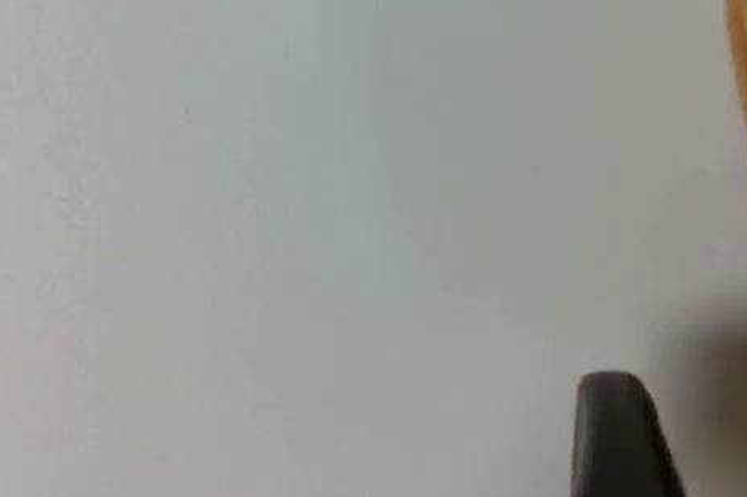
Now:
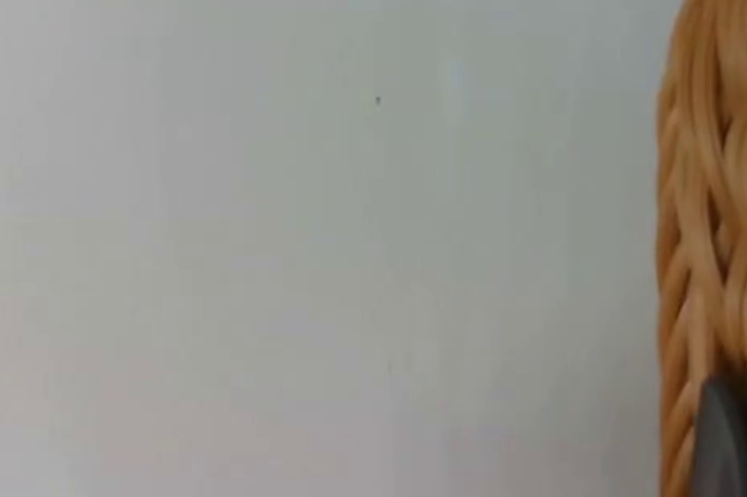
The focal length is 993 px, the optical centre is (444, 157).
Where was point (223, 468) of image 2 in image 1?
[338, 307]
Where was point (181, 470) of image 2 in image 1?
[287, 310]
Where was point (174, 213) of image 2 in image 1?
out of view
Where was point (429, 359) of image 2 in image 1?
[589, 158]
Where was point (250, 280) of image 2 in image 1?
[343, 69]
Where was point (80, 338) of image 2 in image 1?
[144, 152]
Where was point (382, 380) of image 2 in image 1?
[529, 189]
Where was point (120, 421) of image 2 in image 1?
[206, 252]
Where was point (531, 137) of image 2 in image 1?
out of view
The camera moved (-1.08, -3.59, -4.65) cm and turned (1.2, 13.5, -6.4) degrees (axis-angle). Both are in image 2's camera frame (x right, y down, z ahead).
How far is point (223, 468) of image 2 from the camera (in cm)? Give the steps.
In image 1: (338, 307)
Lens distortion: small
Corrected for the turn = (338, 307) rotated by (-1.2, -13.5, 6.4) degrees = (71, 310)
Shift in y = 310 − 468 = -158 px
Pixels from centre = 310 − 157 = 153 px
Depth = (focal length × move down − pixels from centre × move ahead) ÷ shift = (993 × (-3.59) − 153 × (-4.65)) ÷ (-158) = (-3564.87 − (-711.45)) ÷ (-158) = -2853.42 ÷ (-158) = 18.1 cm
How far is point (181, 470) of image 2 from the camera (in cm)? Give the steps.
In image 1: (287, 310)
Lens distortion: small
Corrected for the turn = (287, 310) rotated by (-1.2, -13.5, 6.4) degrees = (13, 309)
Shift in x = 13 − 181 = -168 px
Pixels from centre = 13 − 444 = -431 px
Depth = (focal length × move right − pixels from centre × move ahead) ÷ shift = (993 × (-1.08) − (-431) × (-4.65)) ÷ (-168) = (-1072.44 − 2004.15) ÷ (-168) = -3076.59 ÷ (-168) = 18.3 cm
